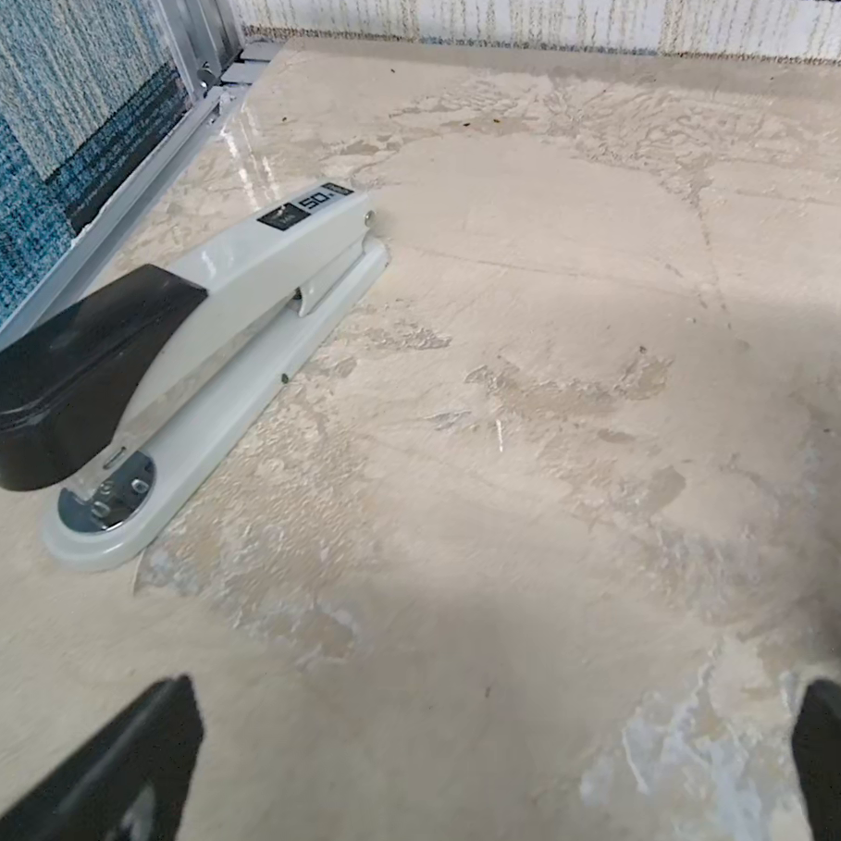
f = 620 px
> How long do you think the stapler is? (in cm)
14.9 cm
